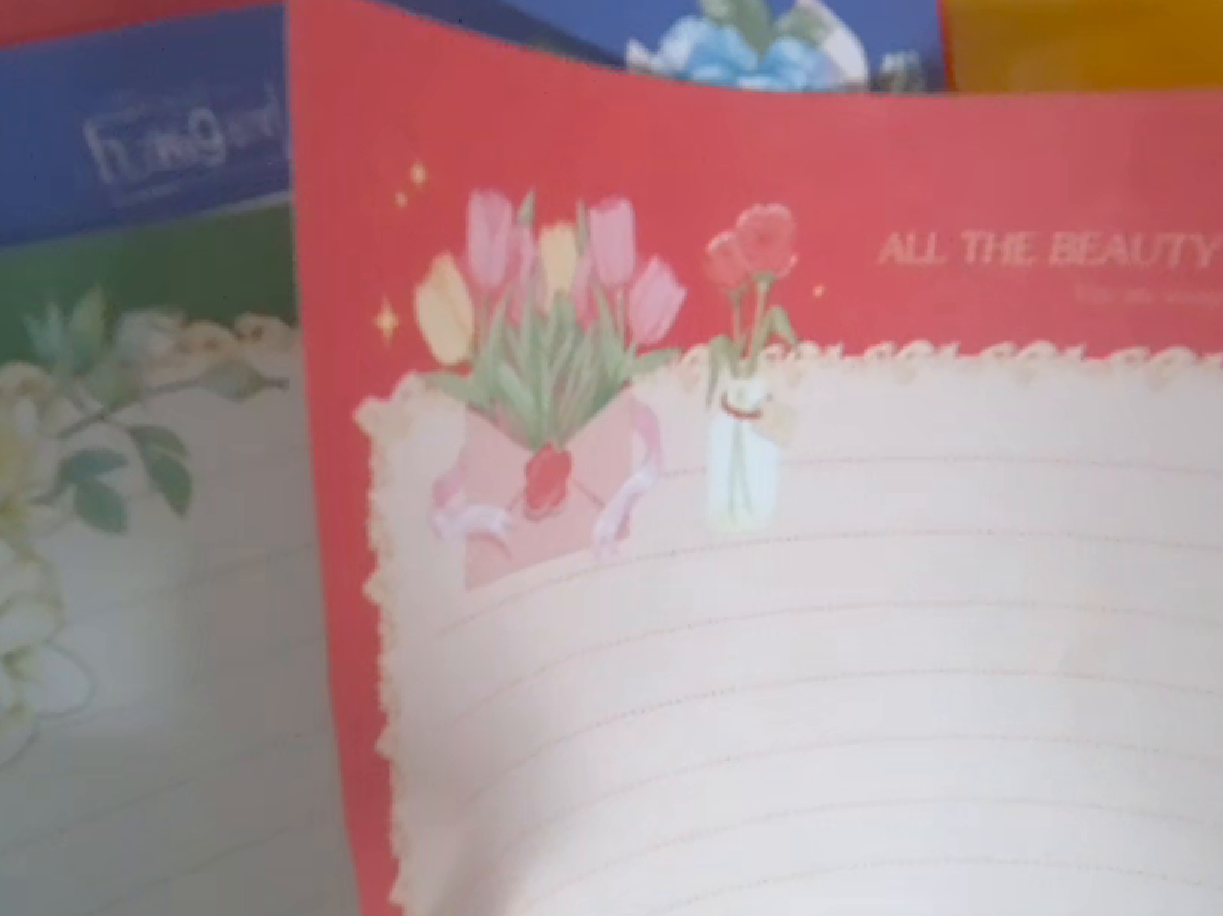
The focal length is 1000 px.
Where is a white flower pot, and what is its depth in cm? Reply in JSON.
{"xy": [747, 458], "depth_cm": 11.9}
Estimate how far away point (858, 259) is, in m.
0.116
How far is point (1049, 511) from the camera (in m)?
0.125
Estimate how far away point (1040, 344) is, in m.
0.120
